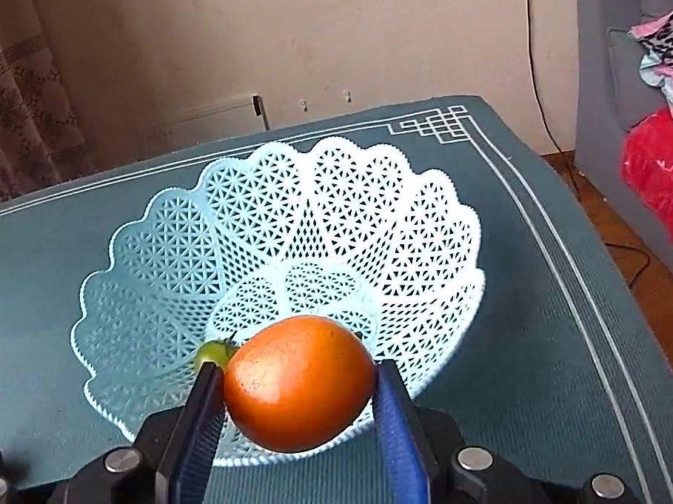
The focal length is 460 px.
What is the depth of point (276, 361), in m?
0.11
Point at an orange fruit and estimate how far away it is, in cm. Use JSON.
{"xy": [300, 381], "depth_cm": 10.4}
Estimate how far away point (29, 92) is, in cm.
116.5
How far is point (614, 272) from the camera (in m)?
0.24
